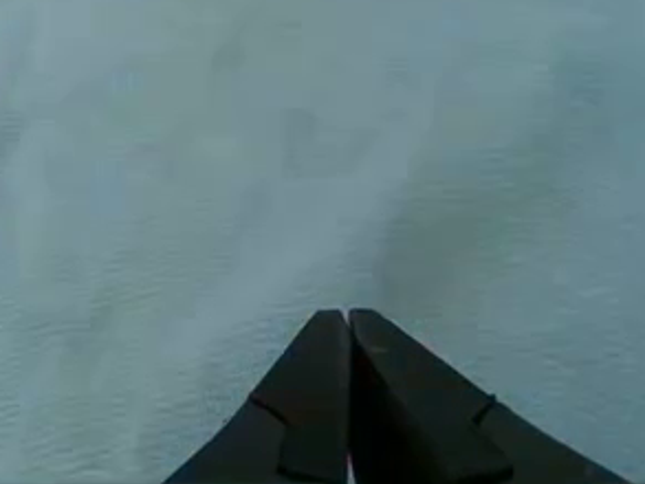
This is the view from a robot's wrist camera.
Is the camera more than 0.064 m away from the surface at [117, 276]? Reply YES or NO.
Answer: YES
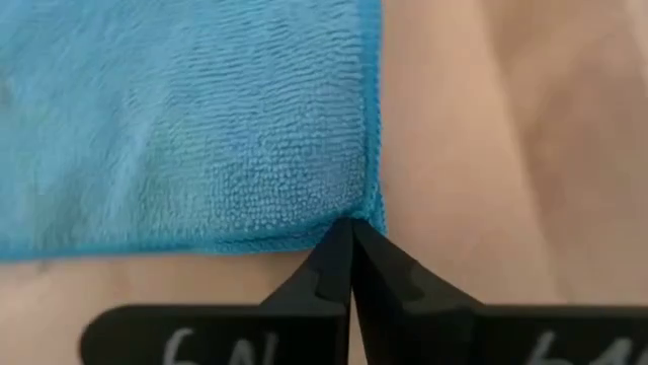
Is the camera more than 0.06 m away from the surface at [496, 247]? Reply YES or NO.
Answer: YES
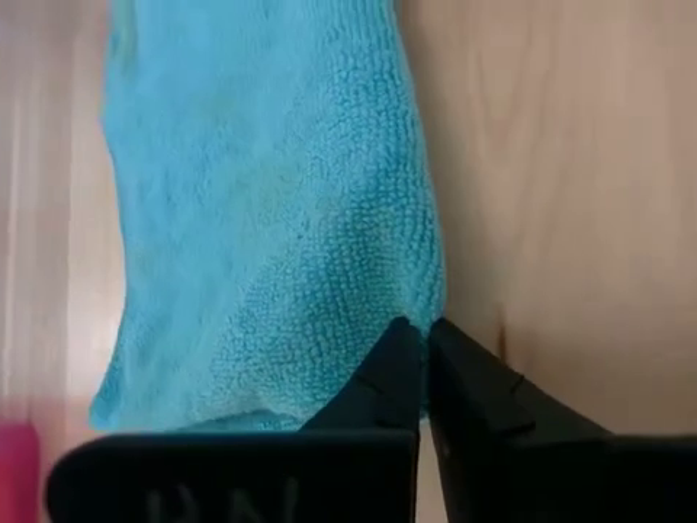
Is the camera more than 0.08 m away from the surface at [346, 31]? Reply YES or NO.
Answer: YES
